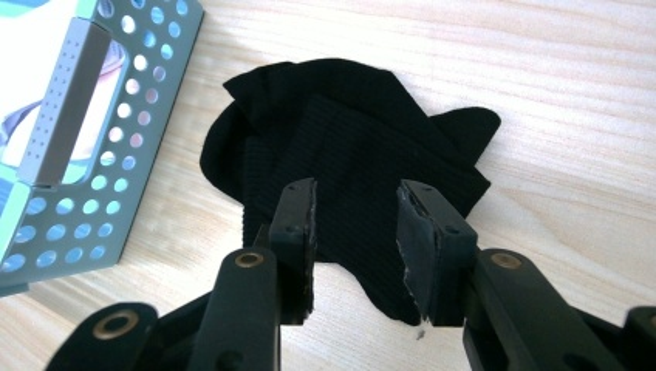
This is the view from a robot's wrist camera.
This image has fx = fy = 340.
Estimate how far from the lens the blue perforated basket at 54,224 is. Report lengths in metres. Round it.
0.18

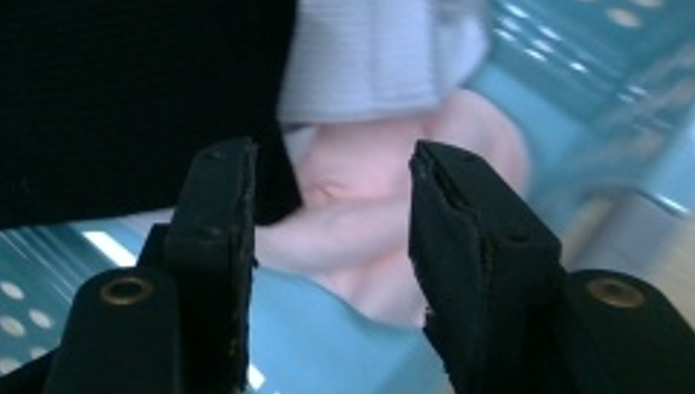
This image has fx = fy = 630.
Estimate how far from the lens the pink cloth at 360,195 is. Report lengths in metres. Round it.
0.21

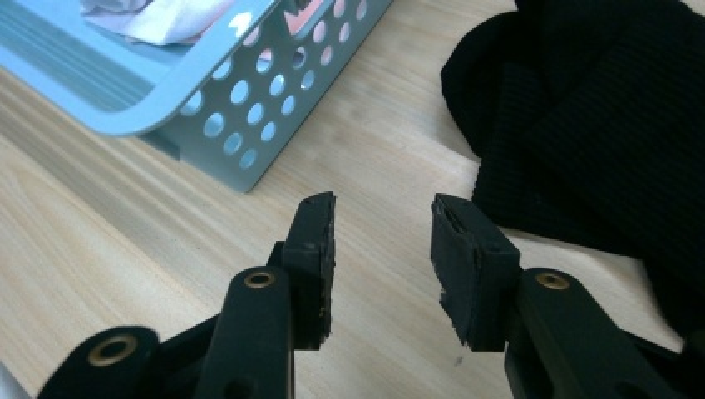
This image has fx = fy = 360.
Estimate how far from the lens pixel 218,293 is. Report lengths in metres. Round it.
0.17

